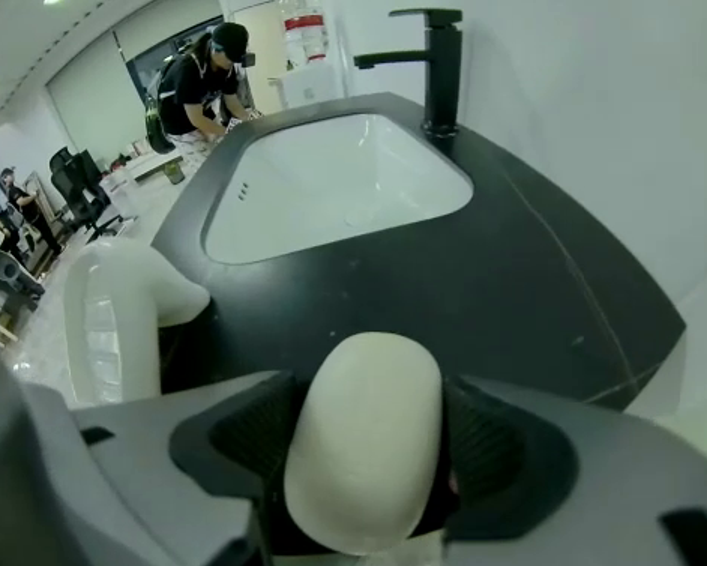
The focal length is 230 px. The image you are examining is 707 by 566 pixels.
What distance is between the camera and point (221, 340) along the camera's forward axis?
5.31 inches

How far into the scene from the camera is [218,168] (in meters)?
0.33

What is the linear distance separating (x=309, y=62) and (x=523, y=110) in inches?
46.89

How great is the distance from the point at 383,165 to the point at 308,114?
25.3 cm

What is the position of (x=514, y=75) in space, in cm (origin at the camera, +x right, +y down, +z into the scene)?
(18.6, -24.0, 16.5)

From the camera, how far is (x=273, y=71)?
6.490 feet

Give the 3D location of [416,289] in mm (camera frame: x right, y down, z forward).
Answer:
(39, 4, 140)

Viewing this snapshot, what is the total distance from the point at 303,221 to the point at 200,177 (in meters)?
0.20

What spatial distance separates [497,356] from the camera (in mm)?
109

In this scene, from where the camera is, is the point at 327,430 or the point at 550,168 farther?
the point at 550,168

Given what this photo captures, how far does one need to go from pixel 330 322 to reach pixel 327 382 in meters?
0.05

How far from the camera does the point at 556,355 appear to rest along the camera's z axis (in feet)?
0.33

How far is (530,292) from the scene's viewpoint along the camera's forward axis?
0.13 m

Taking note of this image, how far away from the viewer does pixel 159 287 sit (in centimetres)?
11.1

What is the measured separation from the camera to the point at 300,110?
0.50 m

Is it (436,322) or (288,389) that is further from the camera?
(436,322)

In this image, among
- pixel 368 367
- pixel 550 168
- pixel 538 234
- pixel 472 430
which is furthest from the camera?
pixel 550 168

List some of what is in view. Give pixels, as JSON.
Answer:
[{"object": "soap dish", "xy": [111, 326]}]
